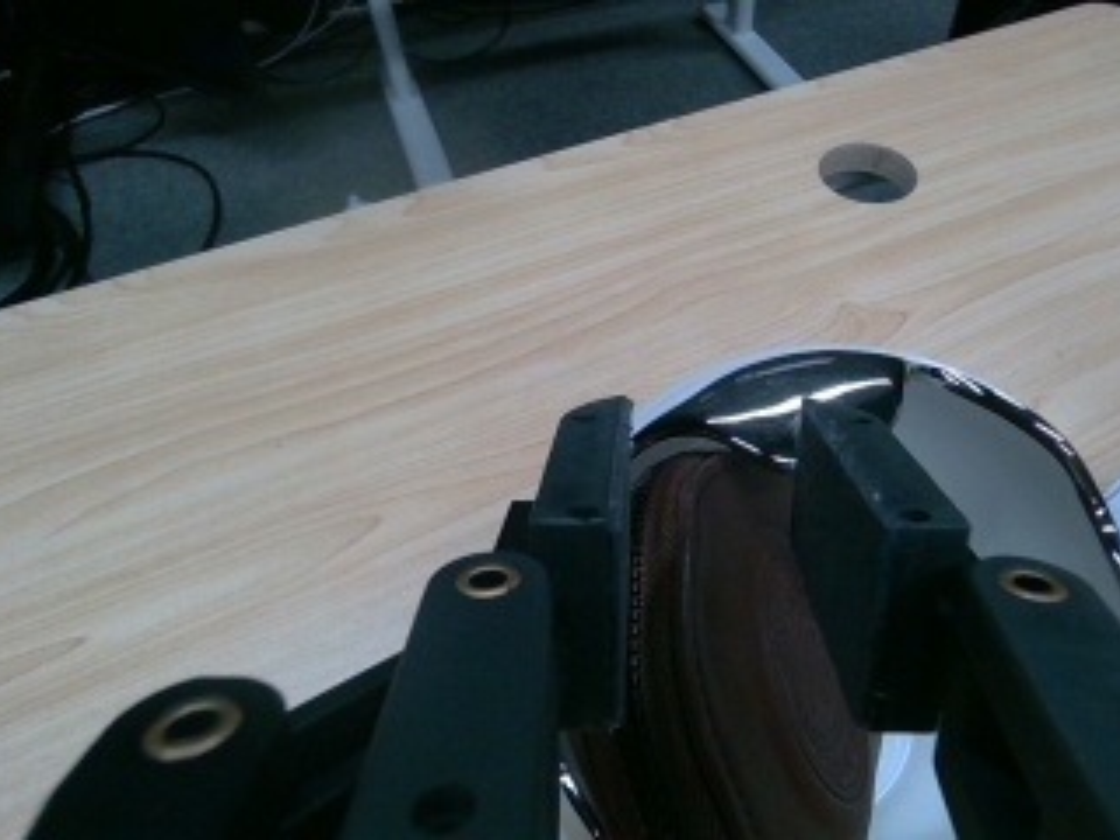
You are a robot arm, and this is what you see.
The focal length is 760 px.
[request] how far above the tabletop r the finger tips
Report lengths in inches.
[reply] 5.7
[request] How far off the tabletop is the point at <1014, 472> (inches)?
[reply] 3.5
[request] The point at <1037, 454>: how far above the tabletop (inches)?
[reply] 3.9
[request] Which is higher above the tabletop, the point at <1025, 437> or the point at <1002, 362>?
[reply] point at <1025, 437>
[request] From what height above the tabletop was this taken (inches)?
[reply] 9.4
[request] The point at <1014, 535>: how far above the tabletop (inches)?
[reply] 2.9
